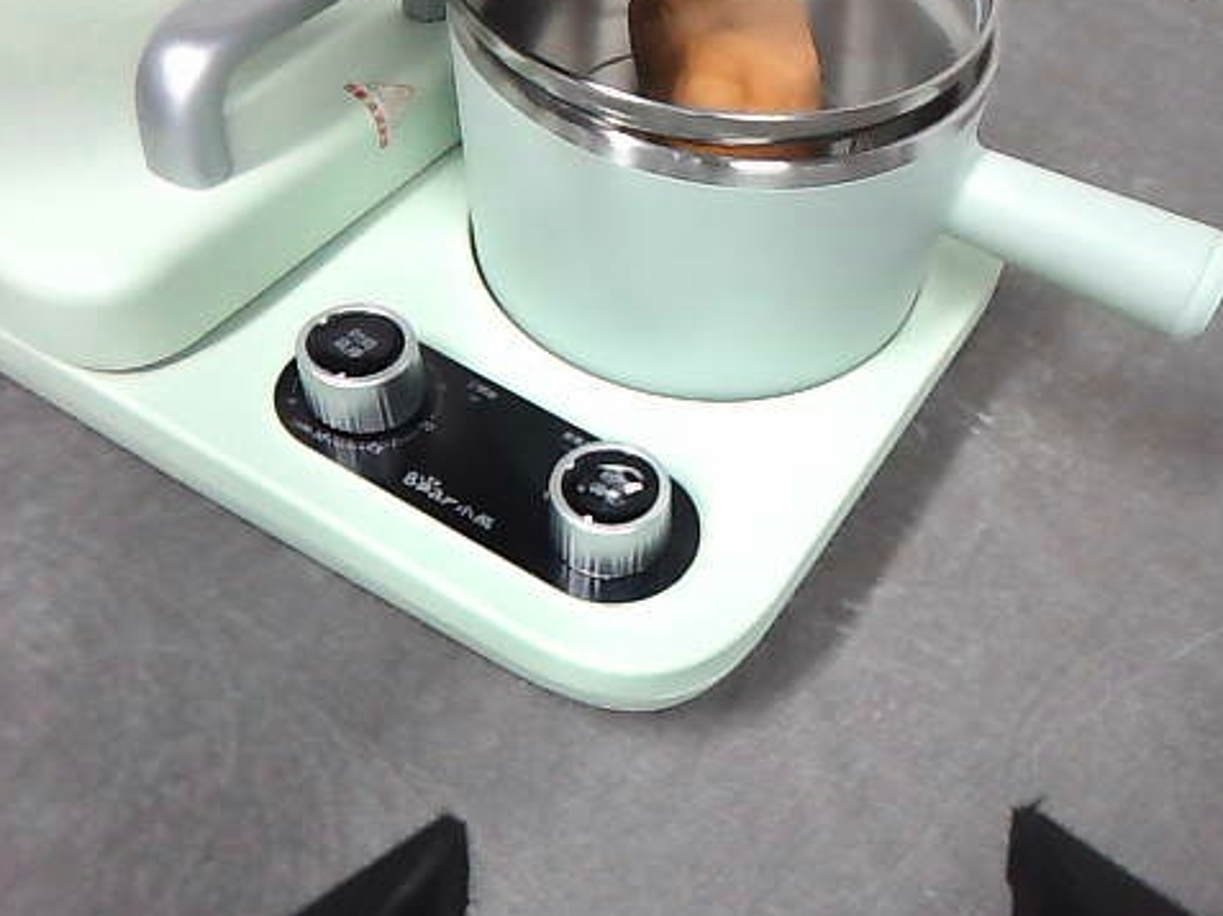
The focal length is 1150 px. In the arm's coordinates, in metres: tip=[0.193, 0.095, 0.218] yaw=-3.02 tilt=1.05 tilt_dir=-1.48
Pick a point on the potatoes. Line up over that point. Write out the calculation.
Potatoes: at (729, 42)
Going straight down, the gripper lands: below the image
Error right in the image: about -0.001 m
Error up in the image: about 0.264 m
Image right, in the arm's axes = (cos(yaw), sin(yaw)) = (cos(-3.02), sin(-3.02)) = (-0.993, -0.121)
Image up, in the arm's axes = (-sin(yaw), cos(yaw)) = (0.121, -0.993)
Move = error right * image right + error up * image up = -0.001 * (-0.993, -0.121) + 0.264 * (0.121, -0.993) = (0.033, -0.262) m
New position = tip + move = (0.193, 0.095) + (0.033, -0.262) = (0.226, -0.167) m
Length of the move = sqrt(0.033^2 + (-0.262)^2) = 0.264 m
Already lined up (within 0.02 m)? 0.264 >= 0.02, so no
